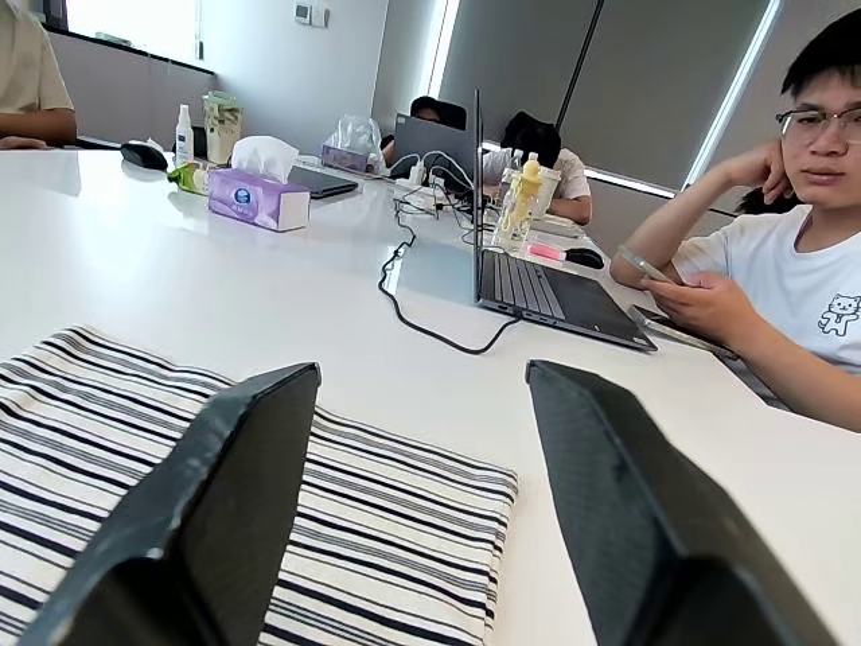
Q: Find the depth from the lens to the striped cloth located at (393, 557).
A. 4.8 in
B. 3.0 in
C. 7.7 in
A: C
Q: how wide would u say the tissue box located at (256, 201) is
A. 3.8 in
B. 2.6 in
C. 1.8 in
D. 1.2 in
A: B
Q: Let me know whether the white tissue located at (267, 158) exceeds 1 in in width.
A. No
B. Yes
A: B
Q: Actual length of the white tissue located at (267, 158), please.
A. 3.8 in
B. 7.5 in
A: A
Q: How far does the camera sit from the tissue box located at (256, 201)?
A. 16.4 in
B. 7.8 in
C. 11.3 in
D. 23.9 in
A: D
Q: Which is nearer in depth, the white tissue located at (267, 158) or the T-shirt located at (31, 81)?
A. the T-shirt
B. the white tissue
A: B
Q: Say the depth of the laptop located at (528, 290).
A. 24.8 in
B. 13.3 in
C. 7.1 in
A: A
